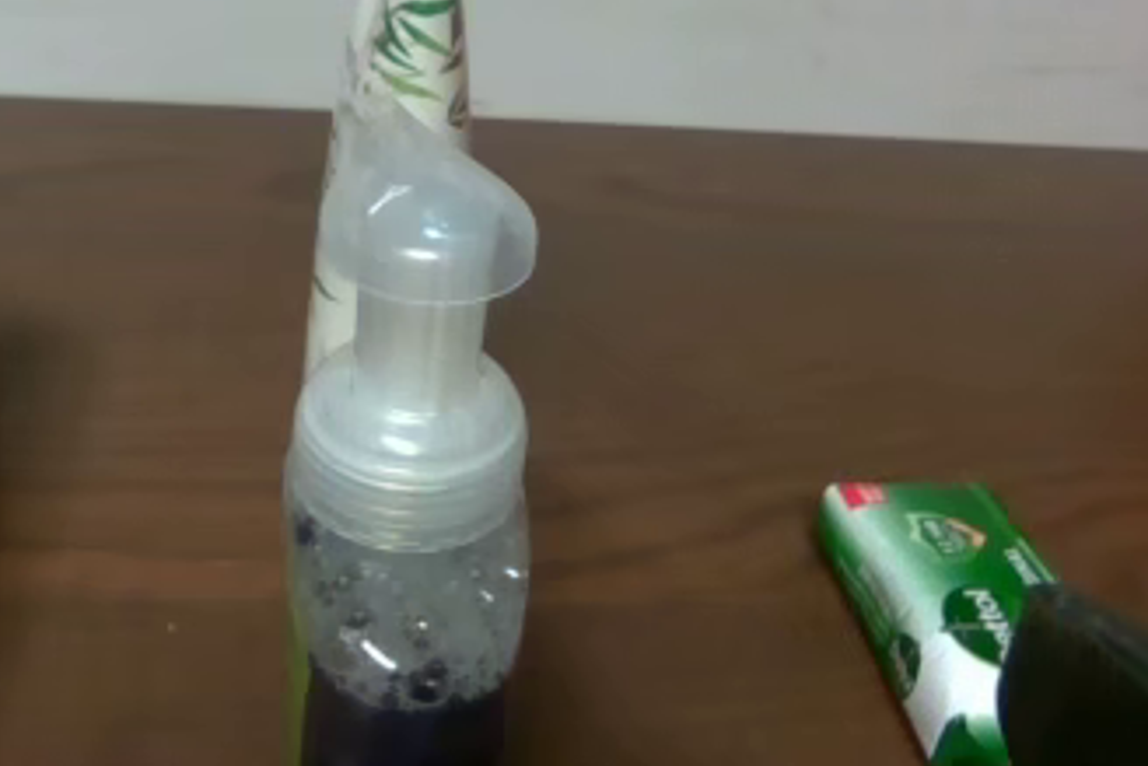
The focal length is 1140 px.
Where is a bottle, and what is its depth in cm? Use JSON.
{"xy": [404, 466], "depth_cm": 18.4}
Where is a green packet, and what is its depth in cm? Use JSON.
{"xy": [932, 561], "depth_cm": 31.6}
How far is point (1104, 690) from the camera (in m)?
0.081
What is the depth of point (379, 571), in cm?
18.8
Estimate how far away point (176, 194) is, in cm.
52.1
